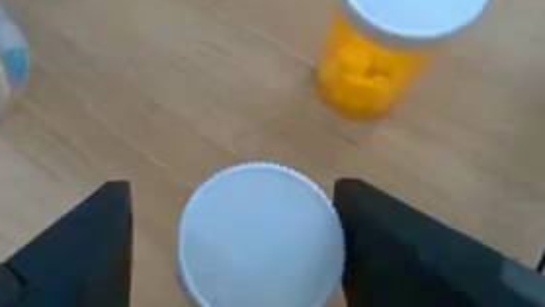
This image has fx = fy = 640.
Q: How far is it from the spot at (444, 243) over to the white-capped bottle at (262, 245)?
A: Estimated: 26 millimeters.
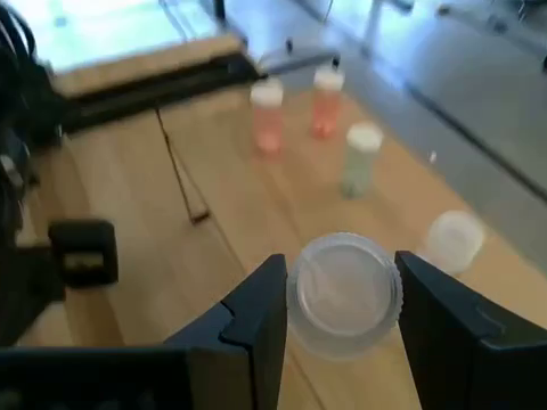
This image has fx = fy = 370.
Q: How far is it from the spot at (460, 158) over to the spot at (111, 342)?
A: Estimated: 1744 millimeters.
